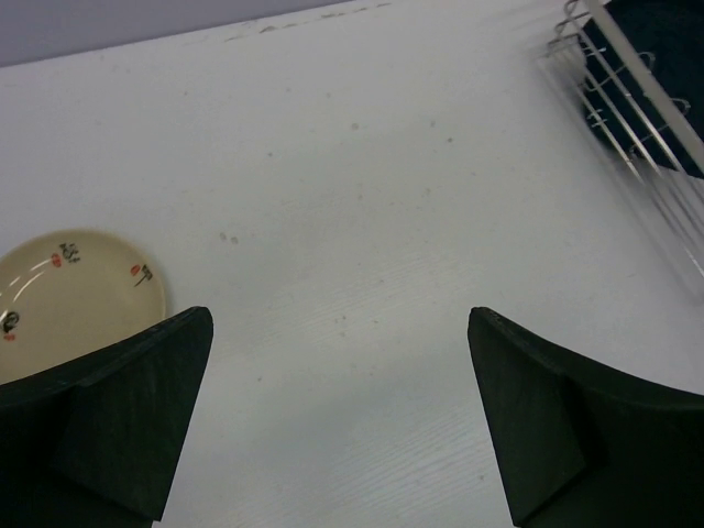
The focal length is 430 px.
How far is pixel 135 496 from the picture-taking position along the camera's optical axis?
99 mm

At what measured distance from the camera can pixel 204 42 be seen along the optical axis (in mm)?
455

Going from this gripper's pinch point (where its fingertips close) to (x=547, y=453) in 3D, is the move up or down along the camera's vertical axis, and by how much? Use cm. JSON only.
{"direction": "down", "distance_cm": 2.3}

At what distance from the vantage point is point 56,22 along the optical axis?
39.4 centimetres

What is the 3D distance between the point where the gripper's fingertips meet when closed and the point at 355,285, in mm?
265

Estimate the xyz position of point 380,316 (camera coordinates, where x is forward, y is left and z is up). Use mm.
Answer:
(411, -24, -44)

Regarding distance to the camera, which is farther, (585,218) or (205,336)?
(585,218)

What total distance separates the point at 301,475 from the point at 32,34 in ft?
1.543

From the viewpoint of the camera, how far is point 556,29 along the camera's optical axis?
0.542 metres

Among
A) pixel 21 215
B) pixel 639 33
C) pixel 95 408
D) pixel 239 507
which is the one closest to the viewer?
pixel 95 408

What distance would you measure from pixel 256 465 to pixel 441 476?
0.163 metres

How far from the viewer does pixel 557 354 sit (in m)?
0.099

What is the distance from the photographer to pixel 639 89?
1.419ft

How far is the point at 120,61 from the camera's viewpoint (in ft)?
1.420

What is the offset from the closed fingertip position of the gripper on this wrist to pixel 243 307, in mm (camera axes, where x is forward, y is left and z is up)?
(242, 96, -18)

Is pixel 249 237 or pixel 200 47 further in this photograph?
pixel 200 47

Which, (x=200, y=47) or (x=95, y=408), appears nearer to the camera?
(x=95, y=408)

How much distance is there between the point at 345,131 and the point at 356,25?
141mm

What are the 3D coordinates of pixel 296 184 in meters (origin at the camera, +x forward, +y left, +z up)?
(0.432, 0.059, 0.086)

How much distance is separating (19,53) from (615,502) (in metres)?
0.553

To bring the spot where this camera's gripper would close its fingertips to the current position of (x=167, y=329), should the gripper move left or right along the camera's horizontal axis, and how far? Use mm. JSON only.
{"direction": "left", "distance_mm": 46}

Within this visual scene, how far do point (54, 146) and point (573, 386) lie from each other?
476 mm

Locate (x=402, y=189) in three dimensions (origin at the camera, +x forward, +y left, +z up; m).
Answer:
(0.450, -0.049, 0.084)

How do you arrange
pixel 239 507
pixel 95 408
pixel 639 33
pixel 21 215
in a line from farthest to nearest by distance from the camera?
pixel 639 33 → pixel 21 215 → pixel 239 507 → pixel 95 408

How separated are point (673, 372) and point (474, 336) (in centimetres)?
43.4

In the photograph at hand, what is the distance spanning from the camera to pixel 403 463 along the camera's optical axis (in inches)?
14.98

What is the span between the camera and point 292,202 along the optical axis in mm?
426
